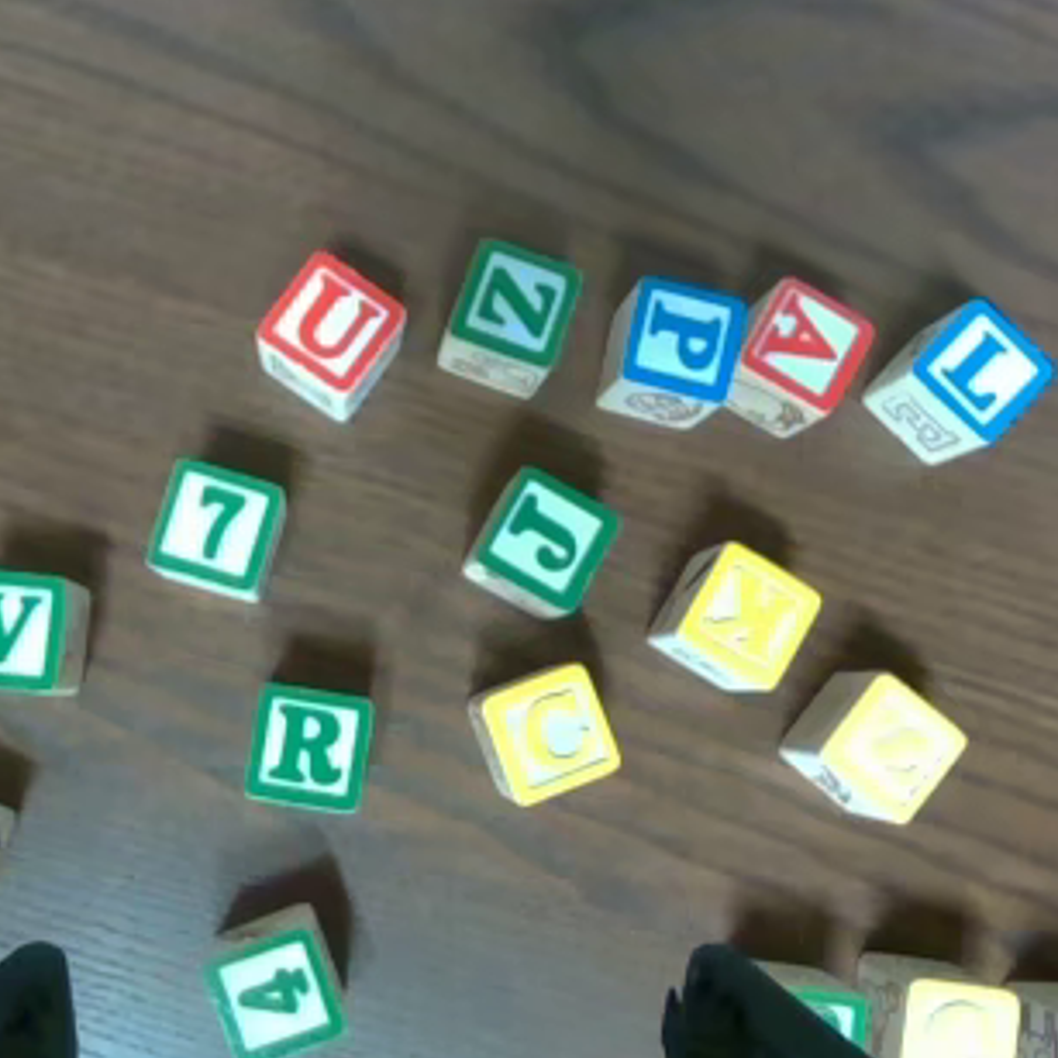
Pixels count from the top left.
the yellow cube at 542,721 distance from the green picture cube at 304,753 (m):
0.062
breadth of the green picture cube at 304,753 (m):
0.030
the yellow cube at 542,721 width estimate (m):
0.031
